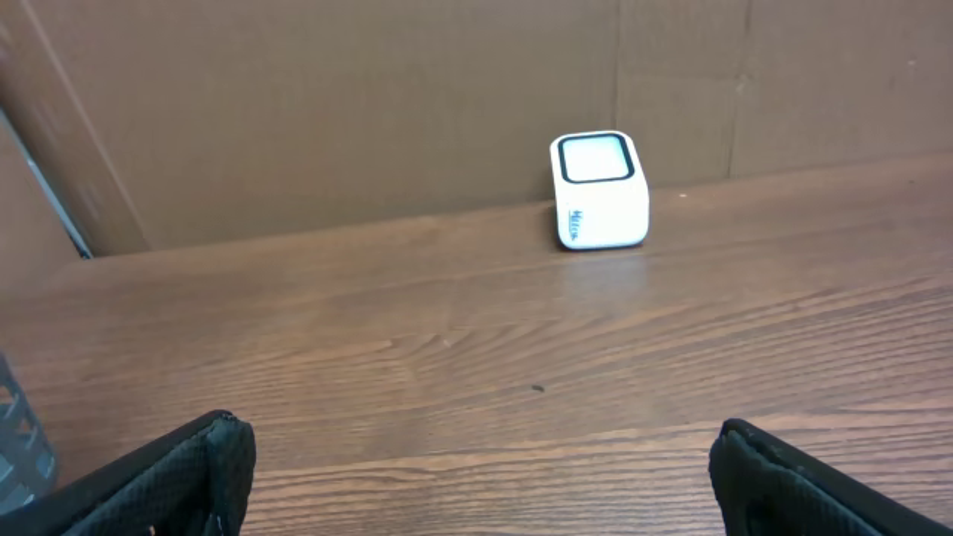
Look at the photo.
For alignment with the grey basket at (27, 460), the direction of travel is left.
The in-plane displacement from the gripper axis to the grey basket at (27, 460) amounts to 223mm left and 118mm down.
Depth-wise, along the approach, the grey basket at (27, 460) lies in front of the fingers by 101mm.
